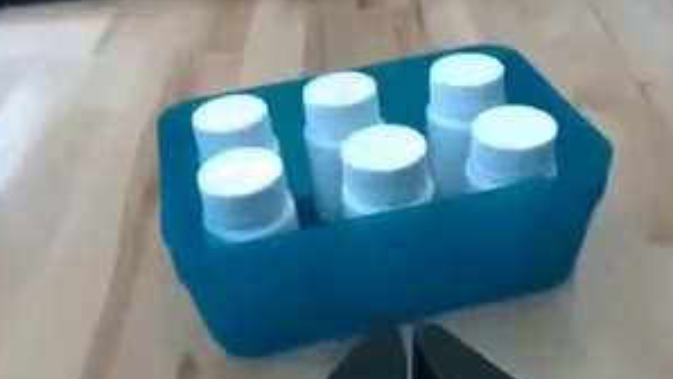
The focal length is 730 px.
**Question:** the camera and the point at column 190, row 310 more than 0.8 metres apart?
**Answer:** no

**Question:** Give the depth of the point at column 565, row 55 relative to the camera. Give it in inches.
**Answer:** 23.6 inches

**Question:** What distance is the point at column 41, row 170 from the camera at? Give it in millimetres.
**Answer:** 521 millimetres

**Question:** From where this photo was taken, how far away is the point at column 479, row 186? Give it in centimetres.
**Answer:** 33.7 centimetres

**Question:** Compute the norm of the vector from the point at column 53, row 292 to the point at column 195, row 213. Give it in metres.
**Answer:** 0.119 metres

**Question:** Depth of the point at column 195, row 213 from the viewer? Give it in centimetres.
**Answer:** 34.2 centimetres

